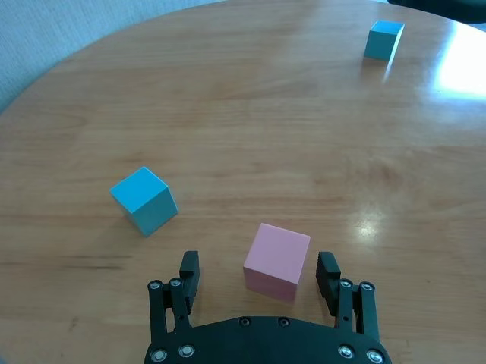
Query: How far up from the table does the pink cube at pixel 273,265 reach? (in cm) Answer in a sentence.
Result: It stands 3.2 cm high.
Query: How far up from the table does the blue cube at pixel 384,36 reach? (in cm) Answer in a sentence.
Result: It's 3.1 cm tall.
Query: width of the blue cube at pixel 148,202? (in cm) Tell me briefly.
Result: 3.2 cm or so.
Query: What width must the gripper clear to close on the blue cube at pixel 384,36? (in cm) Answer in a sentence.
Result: That'd be about 3.4 cm.
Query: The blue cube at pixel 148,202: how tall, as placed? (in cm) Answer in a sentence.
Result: I'd say 3.1 cm.
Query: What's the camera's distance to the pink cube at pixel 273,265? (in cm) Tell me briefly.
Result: 15.8 cm from the camera.
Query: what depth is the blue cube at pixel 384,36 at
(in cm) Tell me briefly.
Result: Depth: 32.7 cm.
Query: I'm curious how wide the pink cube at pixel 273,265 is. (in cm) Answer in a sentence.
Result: My estimate is 2.9 cm.
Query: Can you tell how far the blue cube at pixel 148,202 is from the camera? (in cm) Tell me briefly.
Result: About 19.5 cm.
